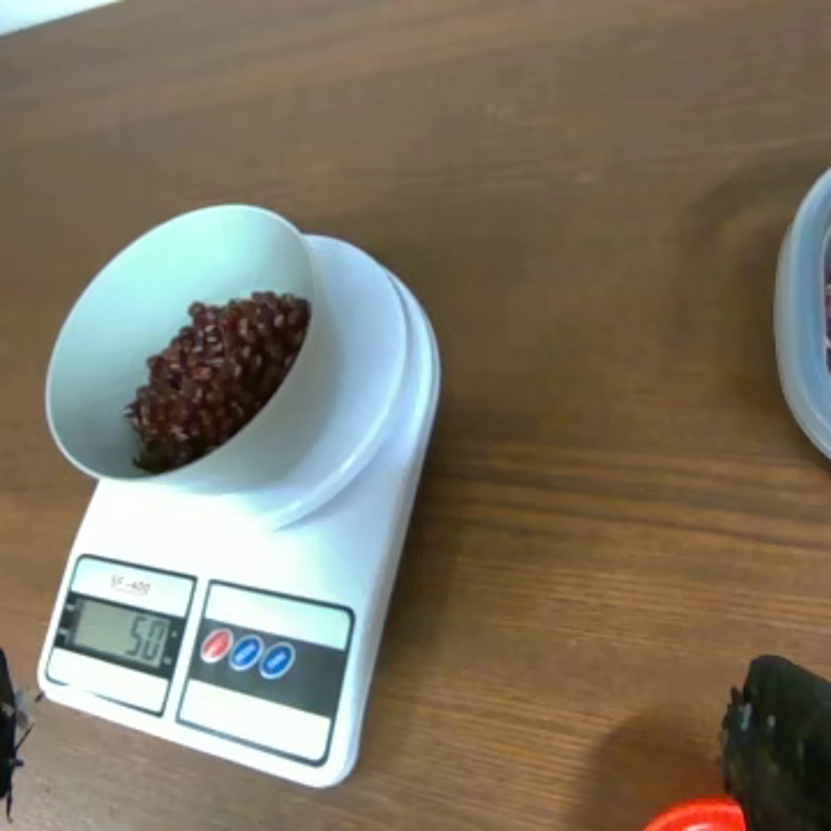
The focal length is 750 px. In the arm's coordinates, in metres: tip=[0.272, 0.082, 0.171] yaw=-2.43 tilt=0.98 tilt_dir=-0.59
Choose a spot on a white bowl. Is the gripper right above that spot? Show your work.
White bowl: pixel (227, 252)
Spot straight below the gripper: (587, 773)
Gap right in the image: about -0.117 m
Gap up in the image: about 0.196 m
Image right, in the arm's axes = (cos(yaw), sin(yaw)) = (cos(-2.43), sin(-2.43)) = (-0.757, -0.653)
Image up, in the arm's axes = (-sin(yaw), cos(yaw)) = (0.653, -0.757)
Move = gap right * image right + gap up * image up = -0.117 * (-0.757, -0.653) + 0.196 * (0.653, -0.757) = (0.217, -0.072) m
Goal = tip + move = (0.272, 0.082) + (0.217, -0.072) = (0.489, 0.010) m
Distance to move = sqrt(0.217^2 + (-0.072)^2) = 0.229 m
Lined up (within 0.02 m)? 0.229 >= 0.02, so no
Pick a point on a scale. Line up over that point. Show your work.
Scale: pixel (220, 603)
Spot straight below the gripper: (587, 773)
Gap right in the image: about -0.134 m
Gap up in the image: about 0.062 m
Image right, in the arm's axes = (cos(yaw), sin(yaw)) = (cos(-2.43), sin(-2.43)) = (-0.757, -0.653)
Image up, in the arm's axes = (-sin(yaw), cos(yaw)) = (0.653, -0.757)
Move = gap right * image right + gap up * image up = -0.134 * (-0.757, -0.653) + 0.062 * (0.653, -0.757) = (0.142, 0.041) m
Goal = tip + move = (0.272, 0.082) + (0.142, 0.041) = (0.414, 0.123) m
Distance to move = sqrt(0.142^2 + 0.041^2) = 0.148 m
Lined up before the move (within 0.02 m)? 0.148 >= 0.02, so no
